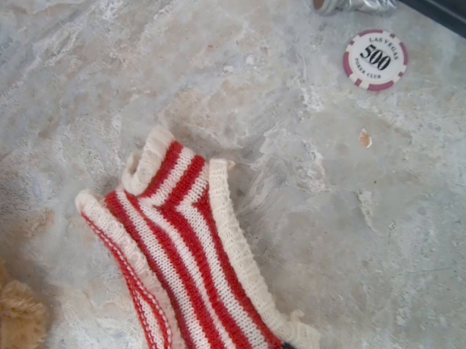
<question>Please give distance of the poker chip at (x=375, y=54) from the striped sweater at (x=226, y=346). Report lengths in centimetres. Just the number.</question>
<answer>20</answer>
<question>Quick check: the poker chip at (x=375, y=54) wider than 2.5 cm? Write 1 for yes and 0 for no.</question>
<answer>1</answer>
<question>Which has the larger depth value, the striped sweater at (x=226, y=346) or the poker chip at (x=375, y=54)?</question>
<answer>poker chip</answer>
